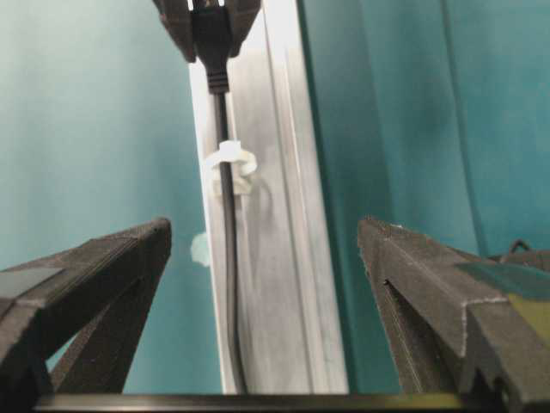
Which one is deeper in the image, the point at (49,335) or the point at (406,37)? The point at (406,37).
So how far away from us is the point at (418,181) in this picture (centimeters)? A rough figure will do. 31cm.
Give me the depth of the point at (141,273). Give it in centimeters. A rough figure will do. 13cm.
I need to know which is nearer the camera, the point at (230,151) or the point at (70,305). The point at (70,305).
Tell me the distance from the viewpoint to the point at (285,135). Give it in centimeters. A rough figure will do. 29cm.
